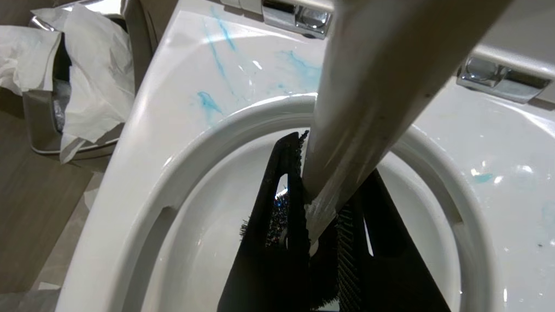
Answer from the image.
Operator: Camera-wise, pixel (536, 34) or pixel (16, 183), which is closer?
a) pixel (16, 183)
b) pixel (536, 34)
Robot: b
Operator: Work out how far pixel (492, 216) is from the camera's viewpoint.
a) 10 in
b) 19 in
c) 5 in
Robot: a
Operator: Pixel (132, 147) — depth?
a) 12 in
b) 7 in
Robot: a
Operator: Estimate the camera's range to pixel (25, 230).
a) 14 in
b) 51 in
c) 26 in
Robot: c
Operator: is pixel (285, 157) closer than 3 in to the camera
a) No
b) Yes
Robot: a
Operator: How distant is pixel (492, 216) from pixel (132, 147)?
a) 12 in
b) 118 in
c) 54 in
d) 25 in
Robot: a
